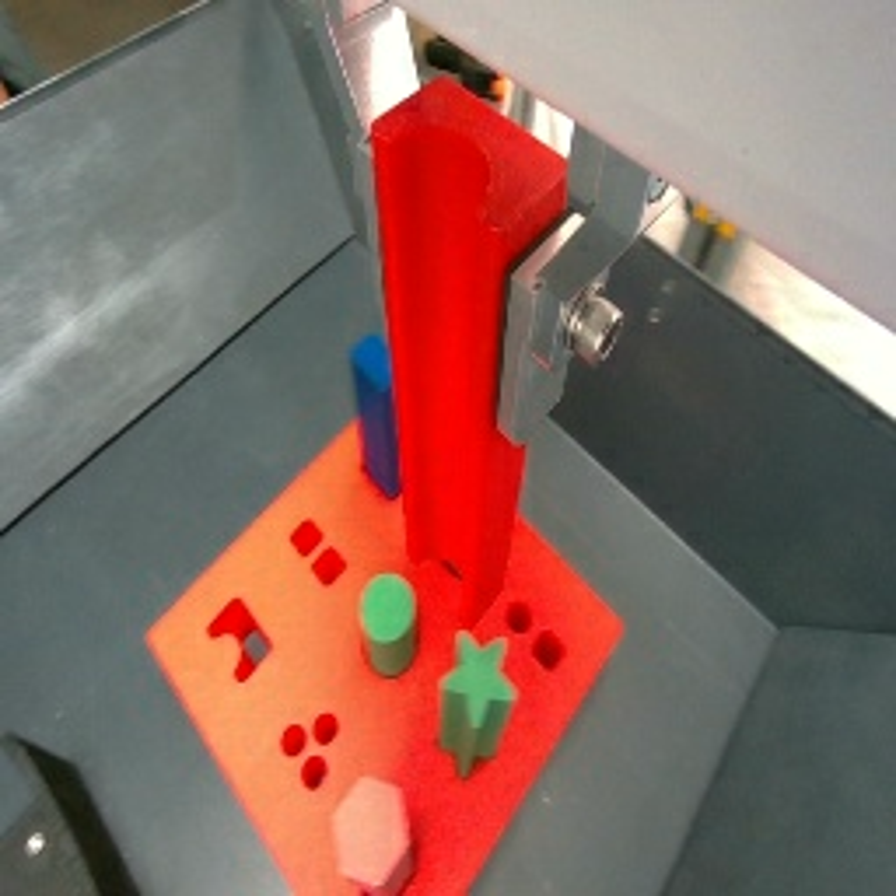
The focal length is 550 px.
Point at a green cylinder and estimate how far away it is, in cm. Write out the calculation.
Pixel: (390, 628)
Edges: (362, 626), (414, 626)
Apparent size = 414 − 362 = 52 px
True size ≈ 3.1 cm
Depth = focal length × true size / apparent size = 550 × 3.1 / 52 = 32.8 cm
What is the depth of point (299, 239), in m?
0.574
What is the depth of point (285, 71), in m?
0.565
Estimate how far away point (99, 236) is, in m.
0.479
